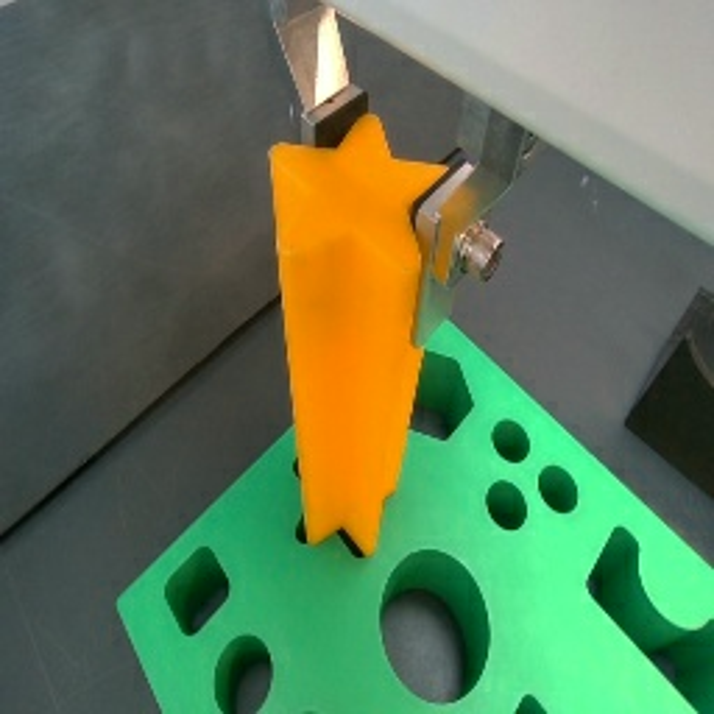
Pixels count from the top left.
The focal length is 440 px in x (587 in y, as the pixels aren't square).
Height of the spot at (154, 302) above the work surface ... 1.6 in.
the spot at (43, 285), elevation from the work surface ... 3.0 in.
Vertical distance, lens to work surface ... 10.8 in.
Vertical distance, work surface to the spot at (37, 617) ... 0.0 in.
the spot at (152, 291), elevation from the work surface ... 1.8 in.
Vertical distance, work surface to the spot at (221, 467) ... 0.0 in.
